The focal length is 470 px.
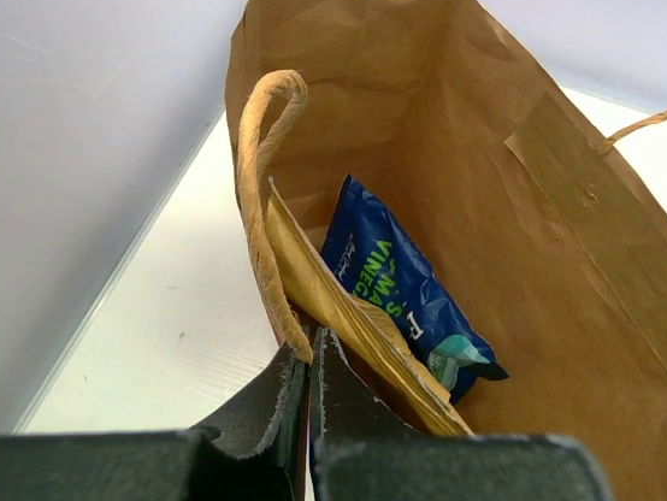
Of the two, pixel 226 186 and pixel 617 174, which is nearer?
pixel 617 174

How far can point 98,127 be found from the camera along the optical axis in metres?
0.395

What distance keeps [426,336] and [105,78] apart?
32.7 cm

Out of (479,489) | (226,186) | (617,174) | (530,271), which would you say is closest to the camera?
(479,489)

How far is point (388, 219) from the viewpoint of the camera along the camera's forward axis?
1.197 ft

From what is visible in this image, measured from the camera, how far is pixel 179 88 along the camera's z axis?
1.613 ft

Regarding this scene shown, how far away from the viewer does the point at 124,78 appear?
40.4 cm

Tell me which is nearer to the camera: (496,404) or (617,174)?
(617,174)

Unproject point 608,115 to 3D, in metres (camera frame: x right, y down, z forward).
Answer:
(0.346, -0.170, 0.581)

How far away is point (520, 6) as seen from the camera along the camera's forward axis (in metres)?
0.557

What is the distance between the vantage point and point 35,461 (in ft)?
0.106

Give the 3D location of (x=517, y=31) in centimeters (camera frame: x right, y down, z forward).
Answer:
(23.1, -27.5, 58.5)

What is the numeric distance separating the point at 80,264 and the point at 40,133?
0.439 feet

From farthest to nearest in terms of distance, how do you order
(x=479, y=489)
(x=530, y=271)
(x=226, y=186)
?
(x=226, y=186) → (x=530, y=271) → (x=479, y=489)

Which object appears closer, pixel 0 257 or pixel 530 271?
pixel 530 271

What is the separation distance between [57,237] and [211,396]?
7.28 inches

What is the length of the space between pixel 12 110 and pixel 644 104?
680 mm

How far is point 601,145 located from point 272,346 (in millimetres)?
307

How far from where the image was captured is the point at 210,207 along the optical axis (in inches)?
19.12

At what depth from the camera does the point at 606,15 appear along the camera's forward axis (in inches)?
20.90

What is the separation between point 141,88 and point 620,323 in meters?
0.422

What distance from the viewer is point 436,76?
0.289 m

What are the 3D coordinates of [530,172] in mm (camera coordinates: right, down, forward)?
(110, -43, 259)
